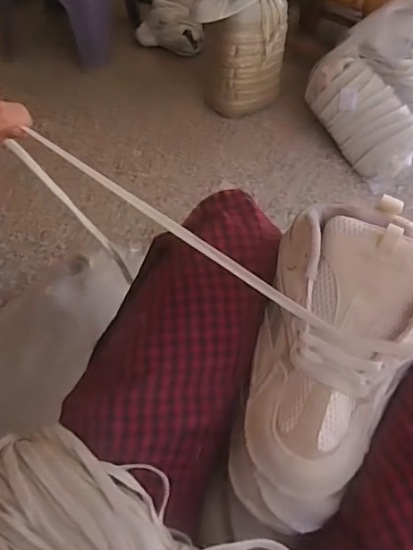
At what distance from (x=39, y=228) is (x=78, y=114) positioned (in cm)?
41.0

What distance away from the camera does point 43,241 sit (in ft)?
3.431

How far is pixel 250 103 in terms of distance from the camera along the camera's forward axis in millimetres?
1292

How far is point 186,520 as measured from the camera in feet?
1.277

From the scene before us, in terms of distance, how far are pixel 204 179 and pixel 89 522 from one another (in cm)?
94.2

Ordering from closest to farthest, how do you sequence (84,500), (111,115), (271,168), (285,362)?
(84,500) → (285,362) → (271,168) → (111,115)

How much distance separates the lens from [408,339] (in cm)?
33.7

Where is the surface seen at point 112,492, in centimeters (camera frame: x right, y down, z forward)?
(-5.9, 13.4, 33.9)

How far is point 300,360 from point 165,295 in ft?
0.372

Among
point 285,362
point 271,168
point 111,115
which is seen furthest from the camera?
point 111,115

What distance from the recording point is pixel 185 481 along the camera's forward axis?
15.17 inches

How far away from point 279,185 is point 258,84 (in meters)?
0.295

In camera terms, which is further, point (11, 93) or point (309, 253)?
point (11, 93)

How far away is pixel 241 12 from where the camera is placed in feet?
3.682

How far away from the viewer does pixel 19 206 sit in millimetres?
1125

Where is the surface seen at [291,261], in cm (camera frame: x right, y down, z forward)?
(6.3, -1.1, 37.1)

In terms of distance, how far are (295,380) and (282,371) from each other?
1.3 centimetres

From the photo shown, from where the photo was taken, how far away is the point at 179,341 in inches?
15.11

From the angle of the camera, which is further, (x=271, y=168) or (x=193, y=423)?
(x=271, y=168)

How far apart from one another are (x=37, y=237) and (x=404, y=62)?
94.1 cm

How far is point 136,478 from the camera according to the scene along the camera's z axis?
1.181 ft

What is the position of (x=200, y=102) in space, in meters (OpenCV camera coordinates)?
(-0.016, -0.484, 1.356)

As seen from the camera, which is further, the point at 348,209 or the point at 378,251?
the point at 348,209
